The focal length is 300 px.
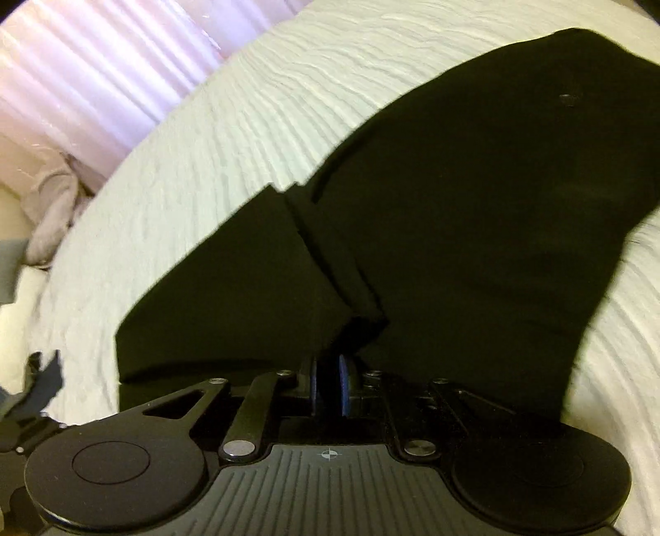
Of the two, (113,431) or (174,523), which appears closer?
(174,523)

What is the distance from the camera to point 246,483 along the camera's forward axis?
0.158 feet

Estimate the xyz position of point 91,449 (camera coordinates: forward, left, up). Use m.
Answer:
(0.049, 0.054, -0.036)

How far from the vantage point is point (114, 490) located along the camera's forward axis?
3.9 centimetres

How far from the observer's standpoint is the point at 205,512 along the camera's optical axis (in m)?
0.04

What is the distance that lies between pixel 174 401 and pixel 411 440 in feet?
0.22

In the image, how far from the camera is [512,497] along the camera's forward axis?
0.04 m

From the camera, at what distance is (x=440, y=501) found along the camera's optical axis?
0.04 metres

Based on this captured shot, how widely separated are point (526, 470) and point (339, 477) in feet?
0.13

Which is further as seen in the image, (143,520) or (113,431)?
(113,431)

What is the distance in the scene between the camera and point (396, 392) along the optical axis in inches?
3.45

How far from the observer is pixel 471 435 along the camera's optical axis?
63mm

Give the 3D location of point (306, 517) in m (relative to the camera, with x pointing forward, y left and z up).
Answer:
(0.041, 0.003, -0.038)

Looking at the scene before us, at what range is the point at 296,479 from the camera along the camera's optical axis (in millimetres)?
51

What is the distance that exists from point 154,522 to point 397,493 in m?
0.04

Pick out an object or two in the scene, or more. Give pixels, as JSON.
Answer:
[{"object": "pink curtain", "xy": [83, 74]}]
